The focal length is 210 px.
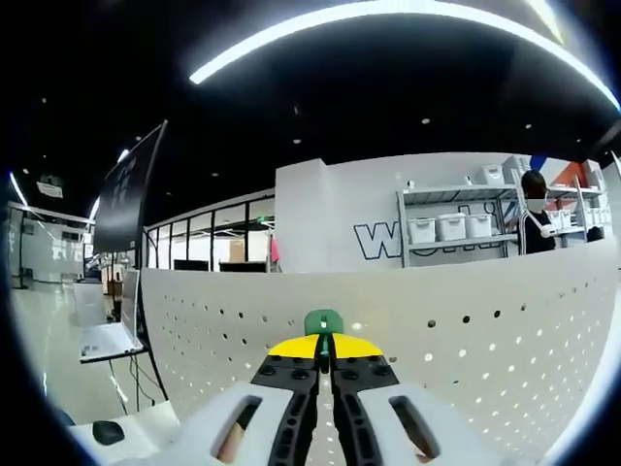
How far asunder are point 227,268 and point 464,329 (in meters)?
3.889

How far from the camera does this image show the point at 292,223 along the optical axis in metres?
2.736

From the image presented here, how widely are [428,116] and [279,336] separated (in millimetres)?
2656

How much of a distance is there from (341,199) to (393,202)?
2.295 ft

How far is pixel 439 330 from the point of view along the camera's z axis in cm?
11.1

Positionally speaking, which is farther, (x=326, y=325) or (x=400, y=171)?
(x=400, y=171)

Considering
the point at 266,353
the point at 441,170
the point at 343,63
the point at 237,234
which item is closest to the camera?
the point at 266,353

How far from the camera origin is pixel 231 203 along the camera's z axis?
386.3cm

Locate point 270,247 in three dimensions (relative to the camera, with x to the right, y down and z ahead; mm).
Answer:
(-669, 107, 2615)

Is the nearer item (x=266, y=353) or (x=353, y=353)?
(x=353, y=353)

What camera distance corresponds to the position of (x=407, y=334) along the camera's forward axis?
0.390 feet

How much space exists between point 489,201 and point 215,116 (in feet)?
11.829

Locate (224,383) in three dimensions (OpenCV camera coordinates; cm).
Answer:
(-10.9, 16.3, 16.9)

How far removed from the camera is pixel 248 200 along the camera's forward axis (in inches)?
147.52

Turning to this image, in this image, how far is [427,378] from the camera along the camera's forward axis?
0.108 m

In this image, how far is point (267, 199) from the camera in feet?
11.839

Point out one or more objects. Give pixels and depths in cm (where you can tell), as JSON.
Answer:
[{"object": "perforated board", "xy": [466, 340], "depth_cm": 10.3}, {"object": "green hook", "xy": [323, 321], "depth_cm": 11.9}, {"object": "dark screen", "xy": [125, 199]}]

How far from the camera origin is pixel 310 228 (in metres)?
2.649
